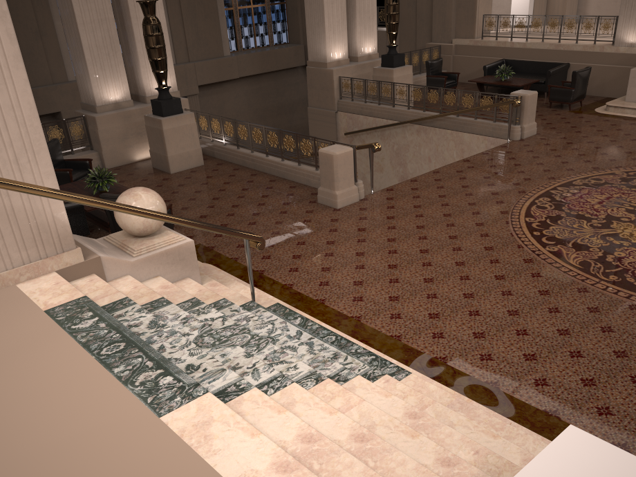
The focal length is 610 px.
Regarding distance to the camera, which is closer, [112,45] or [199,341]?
[199,341]

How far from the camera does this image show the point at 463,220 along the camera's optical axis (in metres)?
8.31

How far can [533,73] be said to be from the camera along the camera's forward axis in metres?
16.0

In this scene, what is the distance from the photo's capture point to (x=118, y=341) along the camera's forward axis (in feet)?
13.5

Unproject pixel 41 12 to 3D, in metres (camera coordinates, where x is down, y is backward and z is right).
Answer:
(-5.93, -17.01, -7.31)

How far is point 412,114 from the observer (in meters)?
13.6

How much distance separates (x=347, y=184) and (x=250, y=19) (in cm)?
1482

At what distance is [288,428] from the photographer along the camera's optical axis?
11.1ft

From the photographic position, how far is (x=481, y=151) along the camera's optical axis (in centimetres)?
1243

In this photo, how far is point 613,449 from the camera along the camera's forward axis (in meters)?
3.08

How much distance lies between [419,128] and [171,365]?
34.9 feet

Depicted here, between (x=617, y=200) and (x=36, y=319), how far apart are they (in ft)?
25.0

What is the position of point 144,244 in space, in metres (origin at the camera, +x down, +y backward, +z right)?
(0.06, -5.98, -1.69)

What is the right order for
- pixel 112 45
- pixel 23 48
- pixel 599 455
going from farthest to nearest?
pixel 23 48 > pixel 112 45 > pixel 599 455

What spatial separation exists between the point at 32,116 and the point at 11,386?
87.9 inches

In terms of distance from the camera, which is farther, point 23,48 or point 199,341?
point 23,48

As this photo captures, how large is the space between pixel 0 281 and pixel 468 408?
3.87 metres

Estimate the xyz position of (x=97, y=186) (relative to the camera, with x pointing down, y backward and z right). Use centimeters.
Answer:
(-73, -895, -316)

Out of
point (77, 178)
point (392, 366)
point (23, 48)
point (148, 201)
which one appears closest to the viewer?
point (392, 366)

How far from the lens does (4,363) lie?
397cm

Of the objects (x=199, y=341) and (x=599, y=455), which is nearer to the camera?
(x=599, y=455)

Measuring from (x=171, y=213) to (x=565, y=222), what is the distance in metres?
5.19

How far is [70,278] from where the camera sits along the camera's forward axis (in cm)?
537
